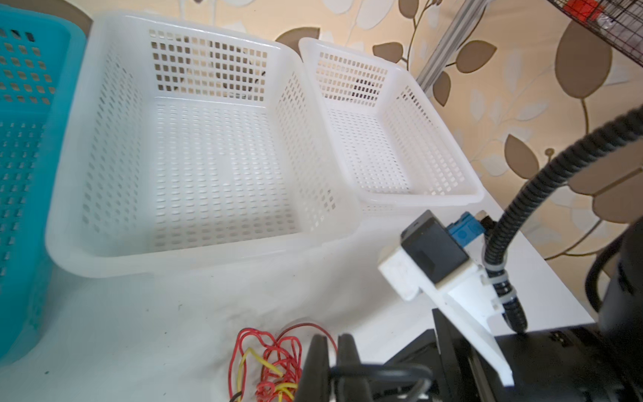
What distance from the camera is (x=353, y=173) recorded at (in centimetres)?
46.2

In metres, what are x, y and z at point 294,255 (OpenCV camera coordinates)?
(-0.036, 0.070, 0.345)

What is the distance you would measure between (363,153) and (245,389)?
0.400 m

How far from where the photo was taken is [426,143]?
0.487 meters

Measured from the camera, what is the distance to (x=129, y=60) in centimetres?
35.5

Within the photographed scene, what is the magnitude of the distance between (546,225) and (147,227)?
776 mm

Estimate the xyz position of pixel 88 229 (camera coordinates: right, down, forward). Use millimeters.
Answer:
(-185, 22, 207)

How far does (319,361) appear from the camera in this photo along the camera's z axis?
0.247 feet

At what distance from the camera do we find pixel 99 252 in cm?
20.3

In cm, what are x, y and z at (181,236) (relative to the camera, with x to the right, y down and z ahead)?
(-16.7, 4.0, 30.7)

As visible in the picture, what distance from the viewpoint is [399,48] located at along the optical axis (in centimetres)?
60.9

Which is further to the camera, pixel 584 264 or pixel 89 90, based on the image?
pixel 584 264

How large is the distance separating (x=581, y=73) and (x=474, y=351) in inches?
24.27

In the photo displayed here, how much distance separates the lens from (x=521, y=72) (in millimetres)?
549

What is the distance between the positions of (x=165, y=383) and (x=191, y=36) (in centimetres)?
41.1

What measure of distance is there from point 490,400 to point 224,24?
0.514 metres

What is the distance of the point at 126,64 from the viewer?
35.0 cm

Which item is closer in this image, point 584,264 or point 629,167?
point 629,167

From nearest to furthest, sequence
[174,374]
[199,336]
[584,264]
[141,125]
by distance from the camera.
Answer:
[174,374]
[199,336]
[141,125]
[584,264]

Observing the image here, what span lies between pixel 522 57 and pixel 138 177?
76.1cm

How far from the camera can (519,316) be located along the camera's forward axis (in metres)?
0.146

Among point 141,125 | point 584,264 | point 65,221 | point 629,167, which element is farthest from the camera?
point 584,264

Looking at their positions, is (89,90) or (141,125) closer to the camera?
(89,90)
